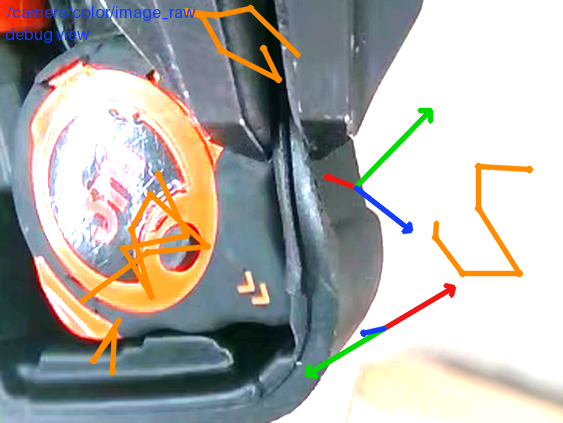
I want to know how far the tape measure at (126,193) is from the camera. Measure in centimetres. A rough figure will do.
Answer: The depth is 12 centimeters.
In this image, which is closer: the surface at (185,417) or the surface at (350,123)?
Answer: I'd say the surface at (350,123).
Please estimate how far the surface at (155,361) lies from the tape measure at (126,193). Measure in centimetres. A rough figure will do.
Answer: It comes to 3 centimeters.
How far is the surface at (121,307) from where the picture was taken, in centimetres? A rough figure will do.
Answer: Somewhere near 13 centimeters.
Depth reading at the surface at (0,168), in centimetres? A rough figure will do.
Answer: Looks like 13 centimeters.
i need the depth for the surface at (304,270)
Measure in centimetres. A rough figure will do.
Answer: The depth is 10 centimeters.
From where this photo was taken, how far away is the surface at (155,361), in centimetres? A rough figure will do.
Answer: Approximately 13 centimeters.
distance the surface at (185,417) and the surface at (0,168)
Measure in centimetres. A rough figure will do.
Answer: Estimated: 6 centimeters.
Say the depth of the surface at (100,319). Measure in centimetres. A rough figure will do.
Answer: Estimated at 13 centimeters.
